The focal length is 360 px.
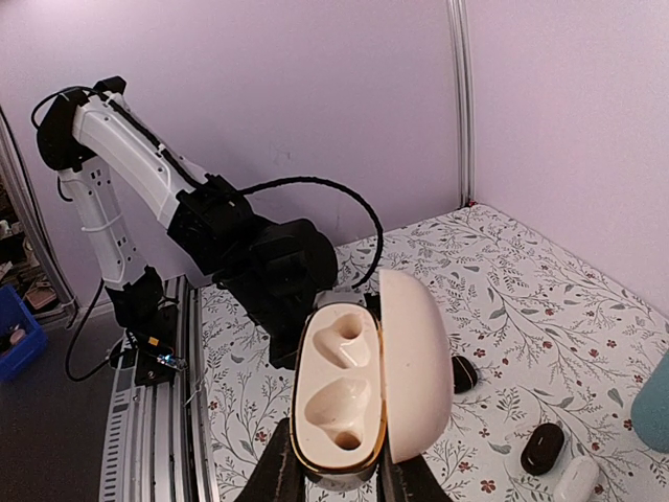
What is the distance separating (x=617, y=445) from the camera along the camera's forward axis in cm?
27.9

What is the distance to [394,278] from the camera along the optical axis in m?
0.089

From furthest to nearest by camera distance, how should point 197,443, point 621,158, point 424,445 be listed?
1. point 621,158
2. point 197,443
3. point 424,445

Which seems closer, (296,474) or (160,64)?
(296,474)

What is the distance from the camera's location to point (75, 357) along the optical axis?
21.45 inches

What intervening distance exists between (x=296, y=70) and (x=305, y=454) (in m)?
0.707

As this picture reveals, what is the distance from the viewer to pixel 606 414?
0.316 metres

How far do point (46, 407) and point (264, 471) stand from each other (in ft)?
2.139

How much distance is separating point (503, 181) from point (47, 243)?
41.14 inches

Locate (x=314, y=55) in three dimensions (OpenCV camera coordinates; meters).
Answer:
(-0.044, -0.387, 0.644)

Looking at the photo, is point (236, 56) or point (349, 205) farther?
point (349, 205)

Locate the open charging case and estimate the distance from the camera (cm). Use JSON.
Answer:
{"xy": [336, 393], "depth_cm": 7.9}

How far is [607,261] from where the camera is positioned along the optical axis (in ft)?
1.719

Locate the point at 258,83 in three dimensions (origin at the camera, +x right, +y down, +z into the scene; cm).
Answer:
(-15.1, -32.4, 63.5)

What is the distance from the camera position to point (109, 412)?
43.1 cm

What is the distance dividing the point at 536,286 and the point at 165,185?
0.581 meters

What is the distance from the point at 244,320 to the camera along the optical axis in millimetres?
598

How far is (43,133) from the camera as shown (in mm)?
327
